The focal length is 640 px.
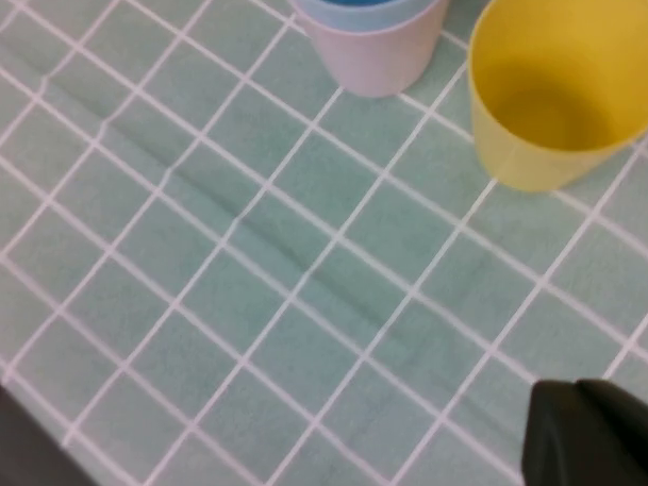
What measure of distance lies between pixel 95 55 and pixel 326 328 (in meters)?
0.214

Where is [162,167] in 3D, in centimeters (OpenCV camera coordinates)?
(-9.1, -4.3, 36.0)

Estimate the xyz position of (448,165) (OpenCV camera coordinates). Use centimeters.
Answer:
(6.5, -4.1, 33.9)

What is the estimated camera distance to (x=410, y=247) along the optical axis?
33.2 cm

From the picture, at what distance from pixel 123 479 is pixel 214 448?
1.96 inches

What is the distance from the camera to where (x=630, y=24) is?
0.265 meters

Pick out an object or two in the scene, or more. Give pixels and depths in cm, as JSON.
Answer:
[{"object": "yellow cup", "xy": [562, 86], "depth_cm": 32.4}]

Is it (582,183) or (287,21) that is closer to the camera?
(582,183)

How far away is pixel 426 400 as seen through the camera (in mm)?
316

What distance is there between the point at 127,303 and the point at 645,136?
28.2 cm

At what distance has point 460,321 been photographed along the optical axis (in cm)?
32.1

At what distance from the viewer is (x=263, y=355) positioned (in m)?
0.330

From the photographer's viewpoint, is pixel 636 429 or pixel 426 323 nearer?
pixel 636 429

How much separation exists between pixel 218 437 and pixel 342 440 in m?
0.063

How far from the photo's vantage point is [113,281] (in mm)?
350

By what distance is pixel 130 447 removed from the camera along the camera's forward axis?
13.02 inches

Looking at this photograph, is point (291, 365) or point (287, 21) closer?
point (291, 365)

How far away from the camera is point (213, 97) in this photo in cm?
36.6
